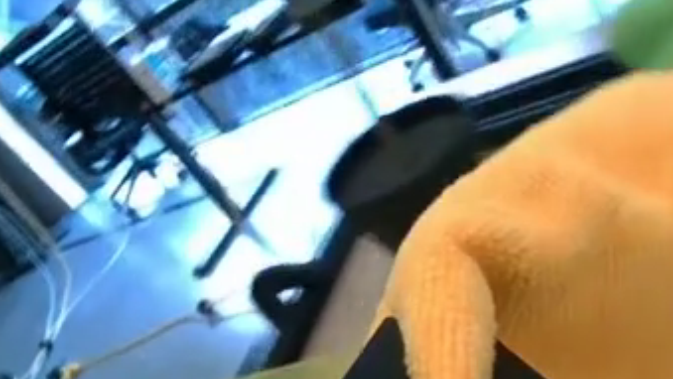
### Need depth of pixel column 70, row 376 from the camera. (Unit: m) A rough figure will do.
2.9 meters

### Which is more close to camera, pixel column 6, row 362 or pixel column 586, row 368?
Pixel column 586, row 368

### So how far away from us is pixel column 562, row 308 in this picture in m? A rough figure will do.
0.1 meters

### What depth does the camera see pixel column 274, row 209 at in m? A rough figure will do.
3.0 meters

### Pixel column 396, row 44 — depth in m? A rough figure will do.
3.3 meters

### Please verify whether the lens is less than 0.2 meters from pixel column 620, row 225.
Yep

